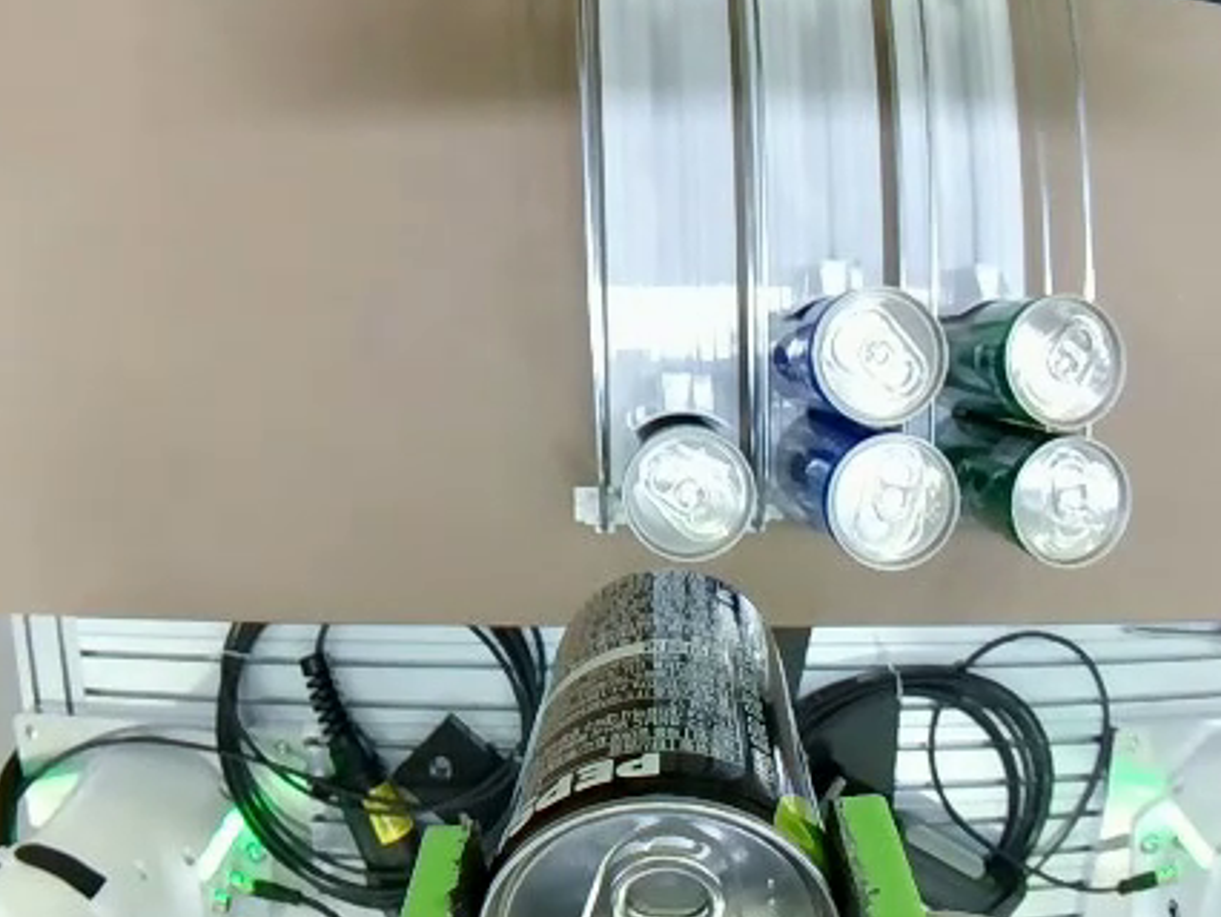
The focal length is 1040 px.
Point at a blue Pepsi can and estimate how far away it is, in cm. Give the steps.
Position in the image: (878, 494)
Opposite edges: (848, 555), (880, 433)
Span in pixels = √((880 - 848)² + (555 - 433)²) = 126 px
Physical span ≈ 4.7 cm
Distance from the camera = focal length × physical span / span in pixels = 1040 × 4.7 / 126 = 38.8 cm
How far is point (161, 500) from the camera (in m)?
0.536
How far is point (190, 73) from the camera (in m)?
0.488
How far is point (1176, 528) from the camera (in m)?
0.514
